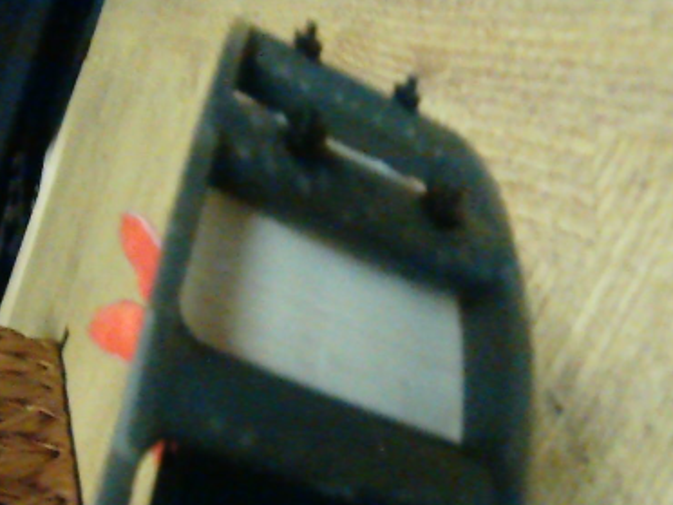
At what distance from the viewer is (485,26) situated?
12.2cm

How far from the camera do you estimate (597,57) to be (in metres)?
0.102

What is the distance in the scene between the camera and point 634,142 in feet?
0.305

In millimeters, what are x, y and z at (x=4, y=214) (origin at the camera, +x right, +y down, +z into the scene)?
(-361, -39, 549)

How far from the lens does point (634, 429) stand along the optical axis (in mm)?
82

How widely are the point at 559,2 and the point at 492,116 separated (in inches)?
0.88

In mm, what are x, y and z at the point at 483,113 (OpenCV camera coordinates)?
(28, -26, 116)

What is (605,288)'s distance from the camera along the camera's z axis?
0.090 metres

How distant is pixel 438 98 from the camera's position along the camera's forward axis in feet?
0.413

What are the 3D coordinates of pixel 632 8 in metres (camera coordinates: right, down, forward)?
(0.046, -0.039, 0.100)

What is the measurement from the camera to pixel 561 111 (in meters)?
0.104

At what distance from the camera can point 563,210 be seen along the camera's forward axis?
9.8 cm

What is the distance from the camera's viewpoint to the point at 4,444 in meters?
0.218

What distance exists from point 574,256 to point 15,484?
0.217 metres
